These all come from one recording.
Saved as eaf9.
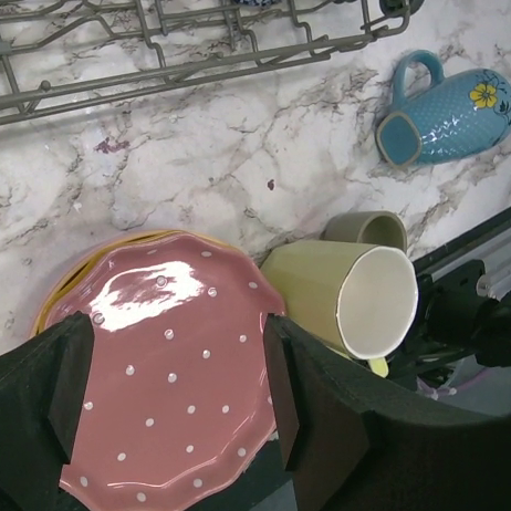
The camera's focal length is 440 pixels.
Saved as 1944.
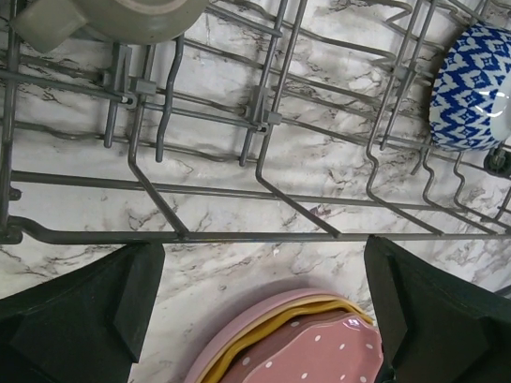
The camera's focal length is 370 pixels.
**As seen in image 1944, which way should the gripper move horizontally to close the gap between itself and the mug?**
Left.

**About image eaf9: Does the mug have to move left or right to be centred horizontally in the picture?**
Left.

